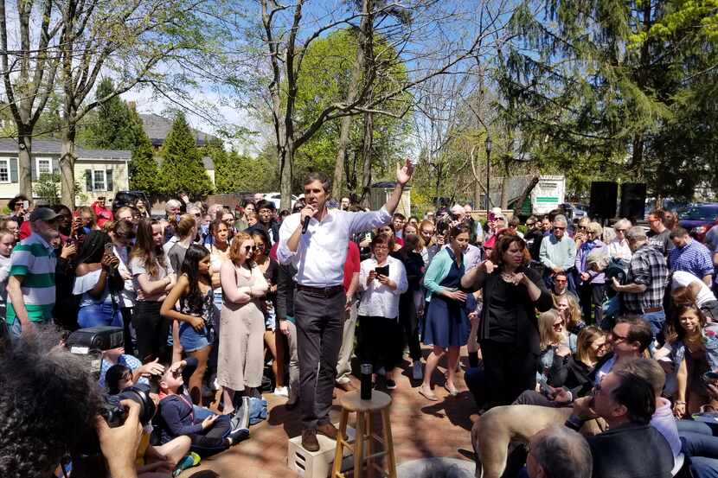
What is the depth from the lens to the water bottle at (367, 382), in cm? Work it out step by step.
Edges: (365, 363), (366, 400)
Physical span across the line of sight ≈ 23.2 cm
Span in pixels = √((366 - 365)² + (400 - 363)²) = 37 px
Focal length ≈ 540 px
Distance from the camera = focal length · physical span / span in pixels = 540 · 23.2 / 37 = 338.6 cm
